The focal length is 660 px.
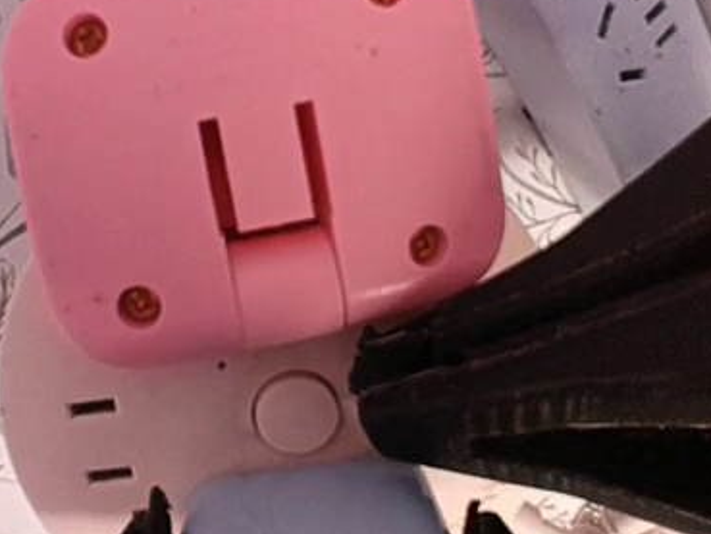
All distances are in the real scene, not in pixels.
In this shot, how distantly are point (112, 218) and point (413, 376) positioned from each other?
0.045m

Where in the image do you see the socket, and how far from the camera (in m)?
[118, 421], 0.100 m

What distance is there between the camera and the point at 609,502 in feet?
0.315

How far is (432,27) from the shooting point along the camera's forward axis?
0.084 m

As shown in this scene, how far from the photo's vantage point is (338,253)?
86 millimetres

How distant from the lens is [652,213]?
0.079 m

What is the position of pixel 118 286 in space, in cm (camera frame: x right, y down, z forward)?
(-3.0, 0.3, 8.1)

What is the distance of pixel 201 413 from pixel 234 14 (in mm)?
61

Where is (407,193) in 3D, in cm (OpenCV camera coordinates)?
(0.7, -1.0, 8.7)

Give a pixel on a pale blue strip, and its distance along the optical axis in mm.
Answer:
(609, 26), 122 mm

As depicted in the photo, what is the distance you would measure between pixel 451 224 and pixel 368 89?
0.85 inches

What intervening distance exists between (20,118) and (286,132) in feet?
0.112

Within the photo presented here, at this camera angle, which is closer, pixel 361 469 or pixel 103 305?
pixel 103 305

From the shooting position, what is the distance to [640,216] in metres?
0.080

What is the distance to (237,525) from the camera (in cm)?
8.8

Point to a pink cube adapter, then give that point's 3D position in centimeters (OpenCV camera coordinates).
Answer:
(253,151), at (-1.3, -1.5, 8.1)

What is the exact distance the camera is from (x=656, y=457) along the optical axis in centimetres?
9.5

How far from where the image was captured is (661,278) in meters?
0.077

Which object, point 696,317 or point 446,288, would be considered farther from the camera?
point 446,288
